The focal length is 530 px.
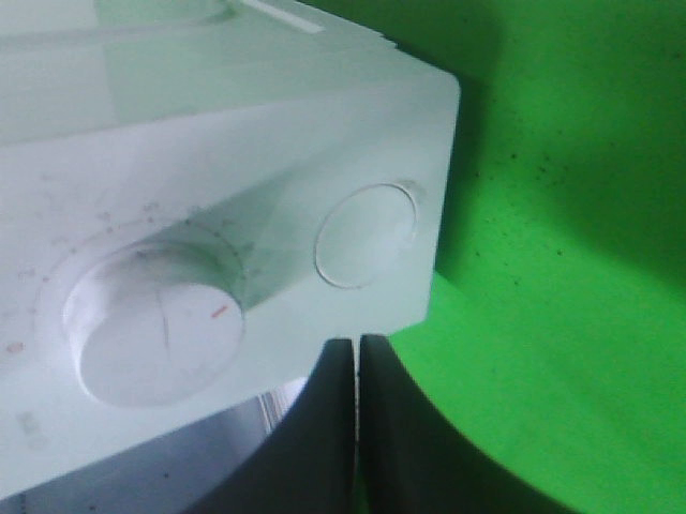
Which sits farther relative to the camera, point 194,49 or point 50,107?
point 194,49

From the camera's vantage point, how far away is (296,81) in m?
0.133

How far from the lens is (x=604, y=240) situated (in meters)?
0.131

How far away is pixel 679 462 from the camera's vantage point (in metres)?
0.126

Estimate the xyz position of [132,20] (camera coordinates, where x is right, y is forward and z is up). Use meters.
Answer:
(-0.066, 0.170, 0.068)

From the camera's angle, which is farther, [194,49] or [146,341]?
[194,49]

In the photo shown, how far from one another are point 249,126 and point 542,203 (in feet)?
0.268

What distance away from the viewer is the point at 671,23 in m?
0.108

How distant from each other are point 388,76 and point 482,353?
0.327 ft

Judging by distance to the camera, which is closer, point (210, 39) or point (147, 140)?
point (147, 140)

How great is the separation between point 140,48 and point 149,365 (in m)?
0.085

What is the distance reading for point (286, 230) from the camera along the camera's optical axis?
0.135 metres

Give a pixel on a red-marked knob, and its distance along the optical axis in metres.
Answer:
(150, 321), 0.112 metres

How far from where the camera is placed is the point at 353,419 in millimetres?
91

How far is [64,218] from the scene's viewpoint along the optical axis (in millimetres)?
108

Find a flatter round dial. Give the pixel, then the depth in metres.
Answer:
(363, 237), 0.148 metres

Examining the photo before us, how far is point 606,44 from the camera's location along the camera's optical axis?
0.396ft

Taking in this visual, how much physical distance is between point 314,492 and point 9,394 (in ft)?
0.320

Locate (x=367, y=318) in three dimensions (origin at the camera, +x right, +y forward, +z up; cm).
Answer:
(0.7, 17.0, -2.6)
